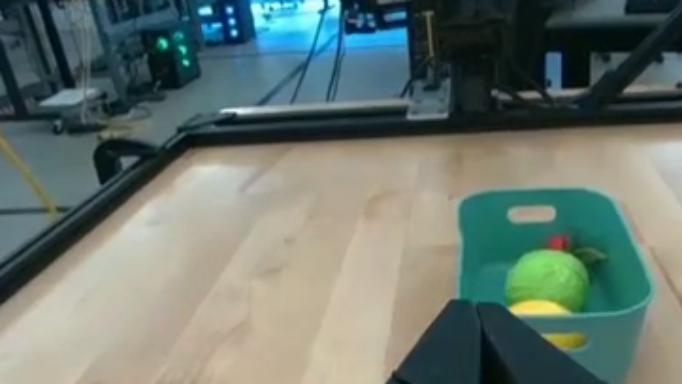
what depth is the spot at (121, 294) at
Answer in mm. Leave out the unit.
483
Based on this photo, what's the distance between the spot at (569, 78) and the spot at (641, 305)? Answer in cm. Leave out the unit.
87.4
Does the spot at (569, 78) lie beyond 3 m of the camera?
Nope.
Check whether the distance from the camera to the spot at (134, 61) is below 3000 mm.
Nope.
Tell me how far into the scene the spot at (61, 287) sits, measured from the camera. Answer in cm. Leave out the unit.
50.6
